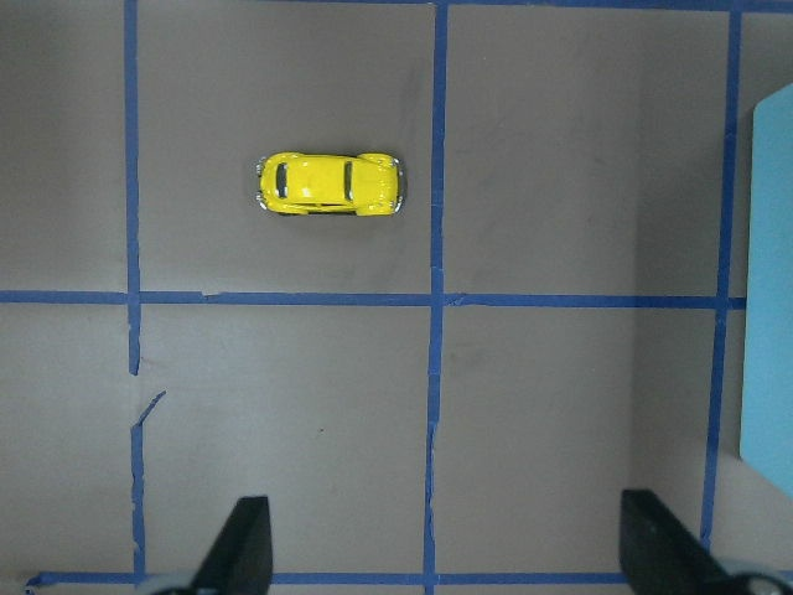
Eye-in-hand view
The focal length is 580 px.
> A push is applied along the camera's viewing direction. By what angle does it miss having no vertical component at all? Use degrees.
85
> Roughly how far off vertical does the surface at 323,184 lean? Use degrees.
85
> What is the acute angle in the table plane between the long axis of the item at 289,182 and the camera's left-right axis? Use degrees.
0
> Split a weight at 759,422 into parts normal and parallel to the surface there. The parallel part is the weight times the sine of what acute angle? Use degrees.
85
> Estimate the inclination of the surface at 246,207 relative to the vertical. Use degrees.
90
